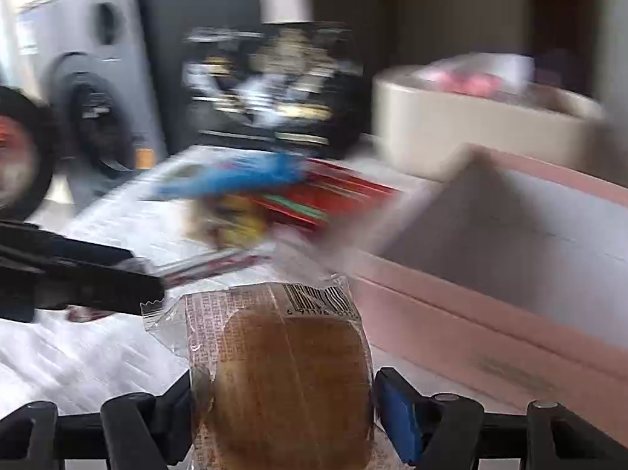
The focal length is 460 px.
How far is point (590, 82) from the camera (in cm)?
90.9
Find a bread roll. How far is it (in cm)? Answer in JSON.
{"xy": [290, 418], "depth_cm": 10.7}
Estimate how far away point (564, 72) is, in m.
1.003
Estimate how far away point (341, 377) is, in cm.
11.2
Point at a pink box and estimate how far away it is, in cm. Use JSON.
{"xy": [528, 282], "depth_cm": 31.2}
